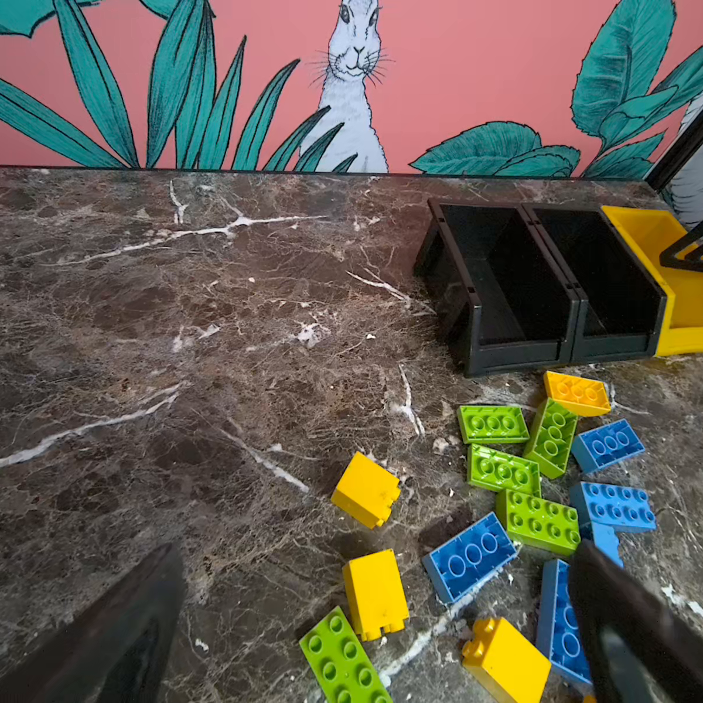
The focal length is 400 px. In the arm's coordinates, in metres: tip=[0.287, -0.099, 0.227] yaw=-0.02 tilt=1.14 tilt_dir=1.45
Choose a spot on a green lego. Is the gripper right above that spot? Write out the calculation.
Green lego: at (345, 672)
Spot straight below the gripper: (294, 633)
Gap right in the image ≈ 0.032 m
Gap up in the image ≈ -0.019 m
Image right, in the arm's axes = (cos(yaw), sin(yaw)) = (cos(-0.02), sin(-0.02)) = (1.000, -0.020)
Image up, in the arm's axes = (-sin(yaw), cos(yaw)) = (0.020, 1.000)
Move = gap right × image right + gap up × image up = 0.032 × (1.000, -0.020) + (-0.019) × (0.020, 1.000) = (0.032, -0.020) m
Goal = tip + move = (0.287, -0.099) + (0.032, -0.020) = (0.319, -0.119) m
Length of the move = √(0.032² + (-0.020)²) = 0.038 m
Lined up (within 0.02 m)? 0.038 ≥ 0.02, so no
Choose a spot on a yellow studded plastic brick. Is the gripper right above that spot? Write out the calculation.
Yellow studded plastic brick: at (368, 489)
Spot straight below the gripper: (294, 633)
Gap right in the image ≈ 0.042 m
Gap up in the image ≈ 0.081 m
Image right, in the arm's axes = (cos(yaw), sin(yaw)) = (cos(-0.02), sin(-0.02)) = (1.000, -0.020)
Image up, in the arm's axes = (-sin(yaw), cos(yaw)) = (0.020, 1.000)
Move = gap right × image right + gap up × image up = 0.042 × (1.000, -0.020) + 0.081 × (0.020, 1.000) = (0.044, 0.080) m
Goal = tip + move = (0.287, -0.099) + (0.044, 0.080) = (0.331, -0.019) m
Length of the move = √(0.044² + 0.080²) = 0.091 m
Lined up (within 0.02 m)? 0.091 ≥ 0.02, so no
